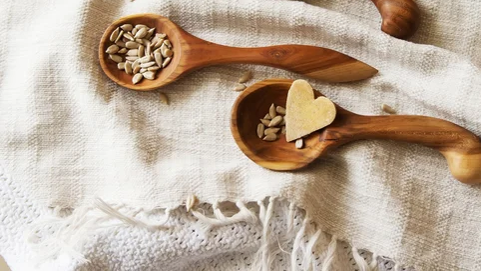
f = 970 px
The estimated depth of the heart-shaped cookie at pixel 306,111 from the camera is 0.72 metres.
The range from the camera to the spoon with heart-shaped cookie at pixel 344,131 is 0.72 metres.
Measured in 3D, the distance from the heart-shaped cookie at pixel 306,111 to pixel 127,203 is 0.15 metres.
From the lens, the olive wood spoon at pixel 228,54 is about 0.73 metres away.
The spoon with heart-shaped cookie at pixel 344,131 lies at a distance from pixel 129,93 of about 0.17 metres.
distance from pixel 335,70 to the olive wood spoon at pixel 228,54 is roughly 0.08 metres
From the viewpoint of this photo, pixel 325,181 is 0.74 metres away.
